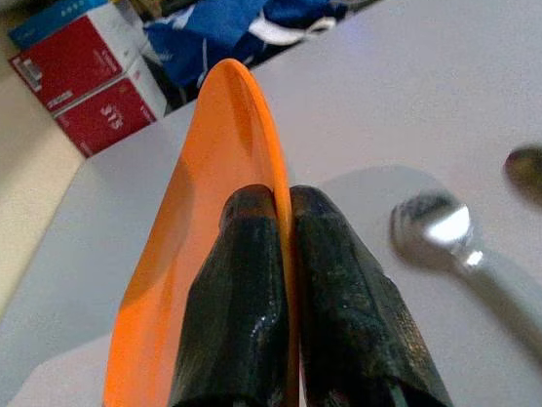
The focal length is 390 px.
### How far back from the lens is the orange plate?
I'd estimate 0.152 m.

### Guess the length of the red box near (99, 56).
Probably 0.223 m.

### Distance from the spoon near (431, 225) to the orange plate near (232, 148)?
Straight line: 0.139 m.

